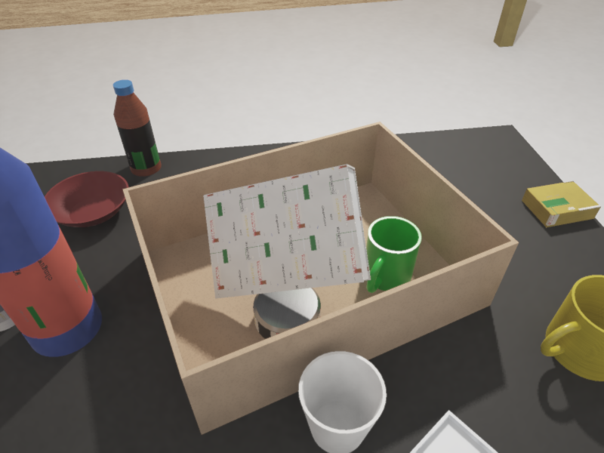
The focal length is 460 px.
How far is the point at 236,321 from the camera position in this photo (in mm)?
602

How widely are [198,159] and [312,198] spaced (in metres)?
0.403

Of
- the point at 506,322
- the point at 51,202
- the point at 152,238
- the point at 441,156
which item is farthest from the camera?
the point at 441,156

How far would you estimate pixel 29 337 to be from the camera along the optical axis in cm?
54.5

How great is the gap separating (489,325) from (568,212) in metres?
0.257

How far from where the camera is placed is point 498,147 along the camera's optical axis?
35.37 inches

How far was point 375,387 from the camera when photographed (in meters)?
0.467

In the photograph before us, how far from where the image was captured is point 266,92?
2.782m

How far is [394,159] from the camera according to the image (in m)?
0.723

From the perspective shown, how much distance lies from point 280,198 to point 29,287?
0.930 ft

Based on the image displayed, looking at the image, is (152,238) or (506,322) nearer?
(506,322)

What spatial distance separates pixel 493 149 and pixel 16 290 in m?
0.810

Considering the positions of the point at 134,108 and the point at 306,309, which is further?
the point at 134,108

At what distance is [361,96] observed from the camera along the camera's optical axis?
274.8 cm

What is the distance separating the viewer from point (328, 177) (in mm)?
528

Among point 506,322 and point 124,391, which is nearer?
point 124,391

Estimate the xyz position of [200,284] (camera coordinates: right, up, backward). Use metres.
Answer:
(-0.142, -0.080, -0.647)

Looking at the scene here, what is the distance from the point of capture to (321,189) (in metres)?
0.532

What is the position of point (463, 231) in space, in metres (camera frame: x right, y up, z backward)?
(0.216, -0.007, -0.621)

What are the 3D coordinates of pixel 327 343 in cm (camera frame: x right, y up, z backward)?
(2.7, -12.5, -49.4)

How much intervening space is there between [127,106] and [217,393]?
500 mm

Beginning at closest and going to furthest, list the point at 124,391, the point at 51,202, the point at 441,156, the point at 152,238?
the point at 124,391
the point at 152,238
the point at 51,202
the point at 441,156

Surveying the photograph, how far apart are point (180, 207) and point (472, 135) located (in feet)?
1.966
